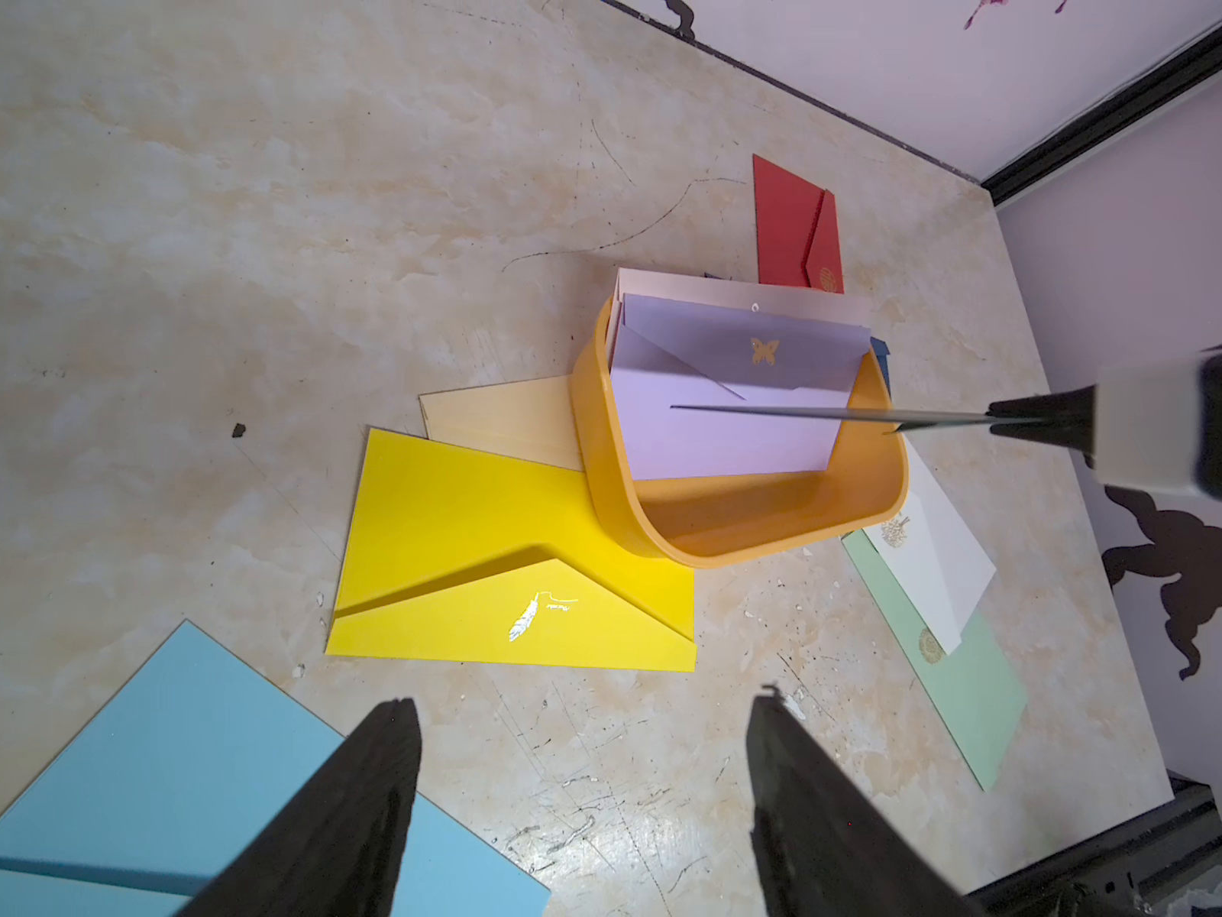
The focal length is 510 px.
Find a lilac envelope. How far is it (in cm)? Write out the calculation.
Location: (685, 351)
Edge pixels: (724, 474), (746, 311)
Size in pixels = √((746 − 724)² + (474 − 311)²) = 164 px
Physical size ≈ 10.8 cm
Distance = focal length × physical size / size in pixels = 510 × 10.8 / 164 = 33.6 cm
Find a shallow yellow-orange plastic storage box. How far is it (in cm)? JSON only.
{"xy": [696, 520], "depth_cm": 36.0}
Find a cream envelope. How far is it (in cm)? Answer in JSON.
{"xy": [940, 565], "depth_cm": 45.1}
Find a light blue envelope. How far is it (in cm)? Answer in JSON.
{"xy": [196, 753], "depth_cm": 22.2}
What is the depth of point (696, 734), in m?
0.323
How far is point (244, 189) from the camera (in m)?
0.290
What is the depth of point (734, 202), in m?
0.475
